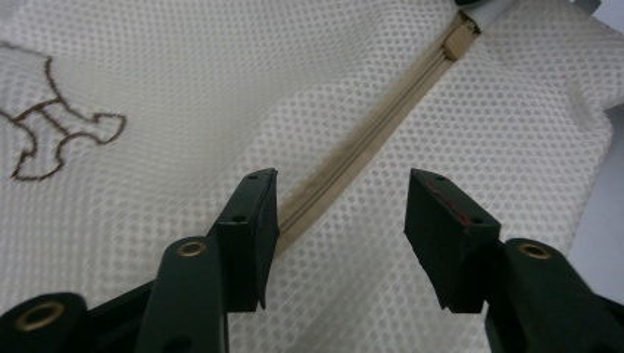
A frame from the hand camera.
nearer to lens (the tan zip at <353, 161> / the point at <41, 266>) = point at <41, 266>
